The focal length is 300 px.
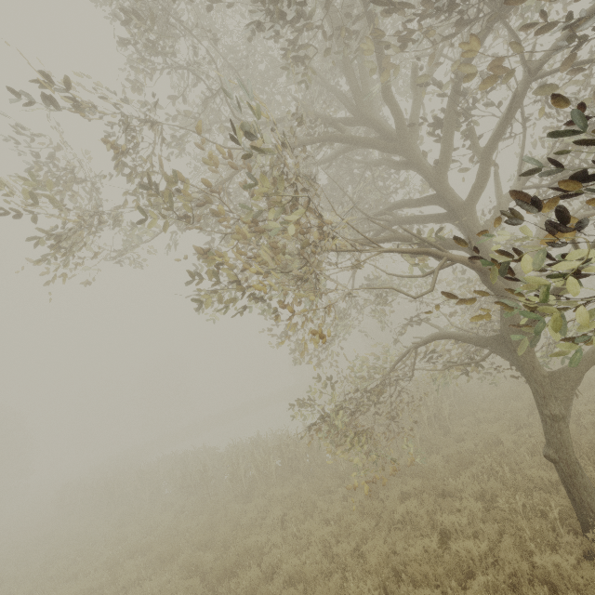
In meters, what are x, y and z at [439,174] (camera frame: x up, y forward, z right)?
(2.66, 6.41, 3.06)

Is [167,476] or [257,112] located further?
[167,476]

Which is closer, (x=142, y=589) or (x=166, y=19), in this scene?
(x=166, y=19)

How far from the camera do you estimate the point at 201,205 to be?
421 centimetres

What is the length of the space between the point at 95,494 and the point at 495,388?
80.1 feet

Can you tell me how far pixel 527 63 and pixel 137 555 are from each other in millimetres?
16947

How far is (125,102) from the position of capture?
13.7ft

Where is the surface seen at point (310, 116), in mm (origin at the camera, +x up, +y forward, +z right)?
(4535, 7461, 315)

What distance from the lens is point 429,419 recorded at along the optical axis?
12109 mm

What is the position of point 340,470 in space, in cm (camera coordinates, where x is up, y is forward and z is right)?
(-642, 1102, 160)

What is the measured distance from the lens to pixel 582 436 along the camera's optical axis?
7535 millimetres

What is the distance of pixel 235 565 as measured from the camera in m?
7.64

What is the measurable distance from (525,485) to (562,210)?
7.45 meters

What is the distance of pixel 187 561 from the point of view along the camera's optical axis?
820 centimetres

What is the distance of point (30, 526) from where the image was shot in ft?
65.0

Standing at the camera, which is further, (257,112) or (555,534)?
(555,534)

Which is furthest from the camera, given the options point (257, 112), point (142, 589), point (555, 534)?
point (142, 589)

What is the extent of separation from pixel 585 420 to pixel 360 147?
387 inches

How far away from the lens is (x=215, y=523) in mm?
10594

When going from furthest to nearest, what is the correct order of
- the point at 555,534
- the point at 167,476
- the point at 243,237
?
the point at 167,476 > the point at 555,534 > the point at 243,237
